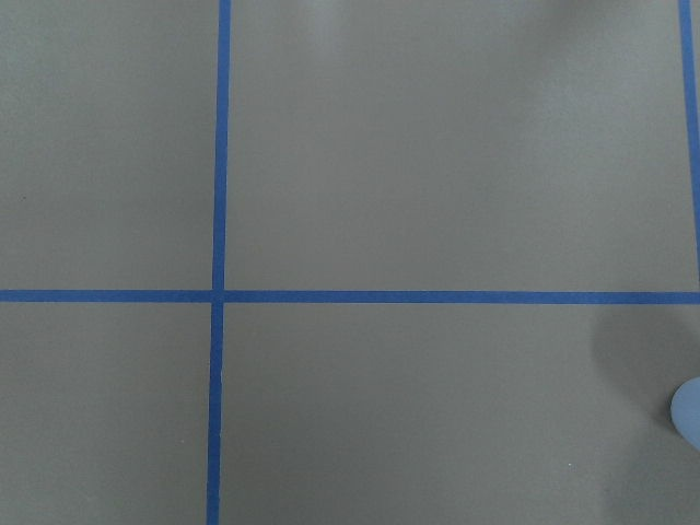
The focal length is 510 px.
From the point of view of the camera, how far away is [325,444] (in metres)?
0.407

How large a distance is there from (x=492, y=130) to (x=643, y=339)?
21.0cm

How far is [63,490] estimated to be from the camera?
0.405 metres

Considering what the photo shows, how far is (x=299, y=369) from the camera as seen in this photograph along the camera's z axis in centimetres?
41.2

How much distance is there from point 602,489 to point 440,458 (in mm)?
130

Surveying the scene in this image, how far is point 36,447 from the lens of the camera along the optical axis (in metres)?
0.408

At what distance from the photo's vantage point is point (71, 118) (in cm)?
42.9

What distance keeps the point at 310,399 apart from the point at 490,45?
33.3cm

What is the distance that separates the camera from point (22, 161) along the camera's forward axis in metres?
0.426

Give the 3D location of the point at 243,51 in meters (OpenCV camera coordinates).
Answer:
(-0.091, -0.182, 0.433)

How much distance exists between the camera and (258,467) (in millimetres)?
406

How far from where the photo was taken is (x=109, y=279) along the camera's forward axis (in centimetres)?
41.8

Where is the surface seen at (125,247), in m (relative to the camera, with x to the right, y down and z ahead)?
(-0.186, -0.015, 0.420)

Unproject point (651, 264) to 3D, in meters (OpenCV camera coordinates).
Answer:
(0.247, -0.001, 0.416)

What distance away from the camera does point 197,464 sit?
1.332 feet

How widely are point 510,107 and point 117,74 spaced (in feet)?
1.094

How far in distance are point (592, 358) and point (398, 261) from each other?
6.86 inches

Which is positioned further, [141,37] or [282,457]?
[141,37]

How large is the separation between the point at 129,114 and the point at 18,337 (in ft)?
0.675
